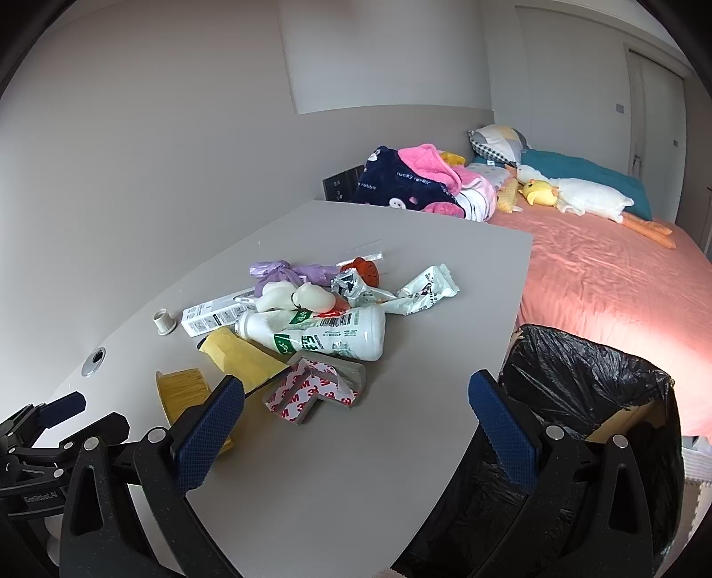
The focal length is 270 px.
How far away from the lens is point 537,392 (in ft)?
1.219

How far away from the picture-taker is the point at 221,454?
17.6 centimetres

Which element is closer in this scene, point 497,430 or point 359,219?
point 497,430

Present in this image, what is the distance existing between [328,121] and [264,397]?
65.4 centimetres

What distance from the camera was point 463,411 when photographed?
186mm

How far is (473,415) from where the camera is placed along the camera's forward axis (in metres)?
0.181

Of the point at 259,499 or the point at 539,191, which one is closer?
the point at 259,499

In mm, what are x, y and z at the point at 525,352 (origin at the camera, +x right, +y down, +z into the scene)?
(261, 83, 359)

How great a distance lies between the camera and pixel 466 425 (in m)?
0.176

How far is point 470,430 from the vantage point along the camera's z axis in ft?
0.563

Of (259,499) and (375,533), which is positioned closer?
(375,533)

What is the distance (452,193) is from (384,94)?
0.450m

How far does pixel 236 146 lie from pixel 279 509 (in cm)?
55.4

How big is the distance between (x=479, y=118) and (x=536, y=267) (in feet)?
5.367

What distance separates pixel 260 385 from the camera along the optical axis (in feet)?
0.605

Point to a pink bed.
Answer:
(623, 285)

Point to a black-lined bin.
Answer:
(592,400)

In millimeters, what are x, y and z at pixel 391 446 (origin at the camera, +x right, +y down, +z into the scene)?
(25, 105, 174)

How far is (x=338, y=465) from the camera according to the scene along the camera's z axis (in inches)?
6.58
